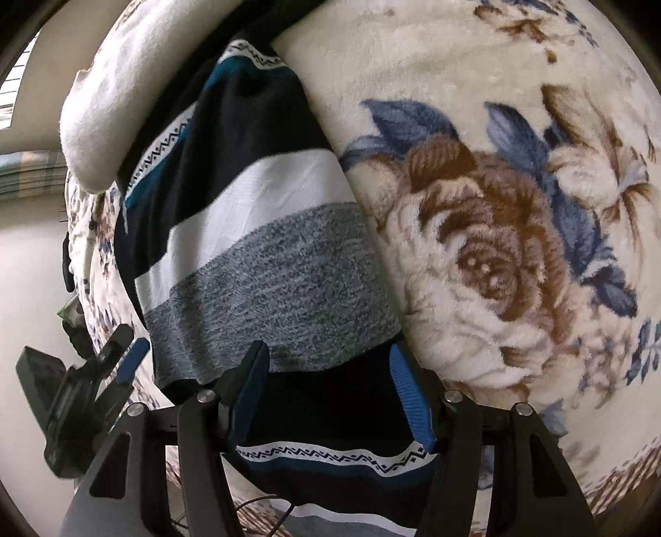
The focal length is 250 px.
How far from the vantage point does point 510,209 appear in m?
0.117

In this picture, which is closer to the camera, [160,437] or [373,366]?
[160,437]

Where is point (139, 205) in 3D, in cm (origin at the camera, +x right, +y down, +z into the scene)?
(-17.9, -7.2, 18.3)

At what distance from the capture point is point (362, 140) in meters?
0.145

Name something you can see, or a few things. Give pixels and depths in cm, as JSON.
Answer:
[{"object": "floral blanket", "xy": [496, 207], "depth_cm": 12.0}]

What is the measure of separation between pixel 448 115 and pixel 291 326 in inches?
6.25

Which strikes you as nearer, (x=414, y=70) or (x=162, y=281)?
(x=414, y=70)

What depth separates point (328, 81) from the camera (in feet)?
0.474

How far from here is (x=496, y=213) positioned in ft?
0.396

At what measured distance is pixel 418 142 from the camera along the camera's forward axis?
0.132 m

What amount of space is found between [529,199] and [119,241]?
363 millimetres

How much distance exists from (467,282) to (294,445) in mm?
172

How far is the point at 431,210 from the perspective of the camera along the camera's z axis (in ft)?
0.450

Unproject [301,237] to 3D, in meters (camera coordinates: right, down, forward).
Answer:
(-0.014, -0.022, 0.127)

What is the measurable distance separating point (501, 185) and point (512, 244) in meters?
0.036

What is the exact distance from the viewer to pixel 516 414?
60 mm

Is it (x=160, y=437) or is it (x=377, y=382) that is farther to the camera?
(x=377, y=382)

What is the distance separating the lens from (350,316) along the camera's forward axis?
0.436 feet
